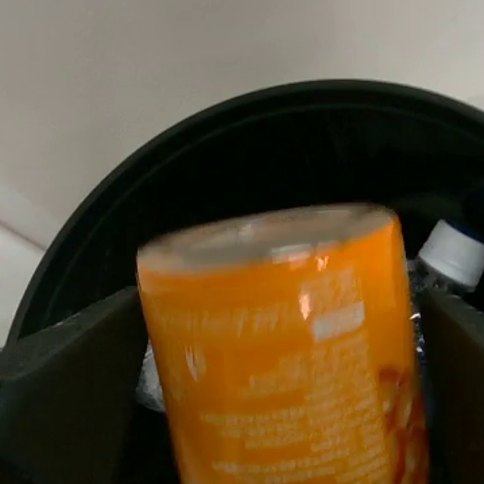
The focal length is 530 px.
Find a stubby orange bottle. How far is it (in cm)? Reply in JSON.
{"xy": [283, 383], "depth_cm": 10.6}
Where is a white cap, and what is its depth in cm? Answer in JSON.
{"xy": [456, 255], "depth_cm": 24.2}
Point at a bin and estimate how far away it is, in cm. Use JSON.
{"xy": [325, 107], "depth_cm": 22.9}
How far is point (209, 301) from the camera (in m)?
0.106
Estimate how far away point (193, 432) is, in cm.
11.5
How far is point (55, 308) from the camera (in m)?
0.232
